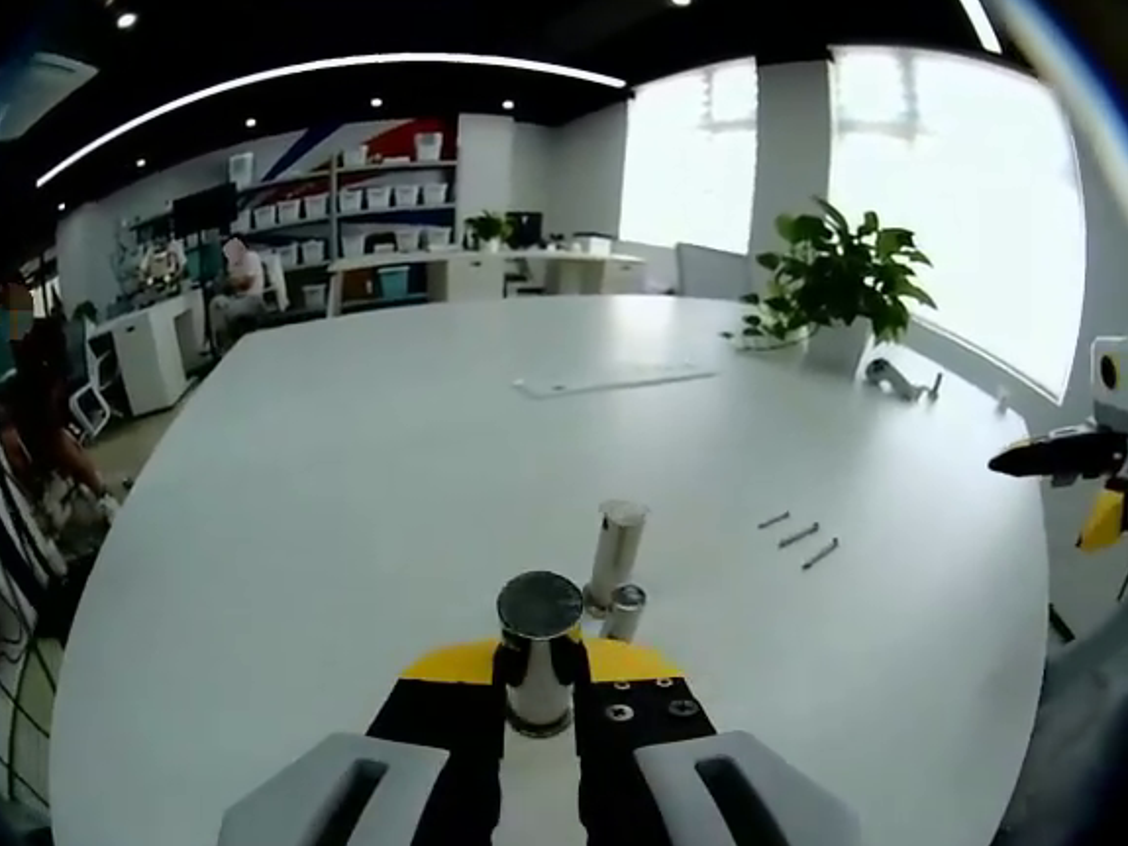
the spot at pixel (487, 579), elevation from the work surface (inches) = 0.0
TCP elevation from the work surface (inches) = 2.8
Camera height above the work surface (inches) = 7.2
